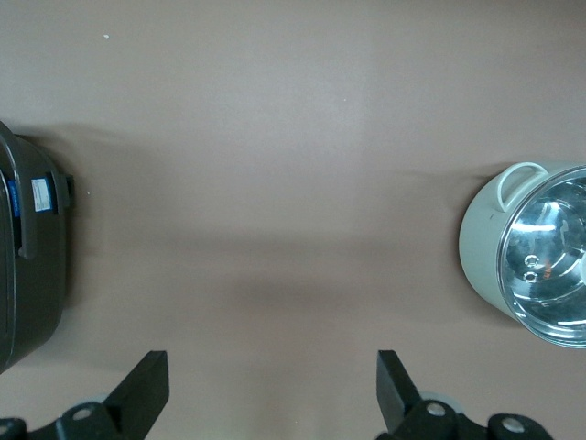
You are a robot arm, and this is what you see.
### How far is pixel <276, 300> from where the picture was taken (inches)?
23.9 inches.

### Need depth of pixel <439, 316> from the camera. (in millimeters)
608 millimeters.

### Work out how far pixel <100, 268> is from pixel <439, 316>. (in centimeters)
58.7 centimeters.

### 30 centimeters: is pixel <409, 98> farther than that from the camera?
Yes.

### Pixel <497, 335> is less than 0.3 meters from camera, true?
No.

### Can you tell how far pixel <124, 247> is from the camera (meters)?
0.596 meters.

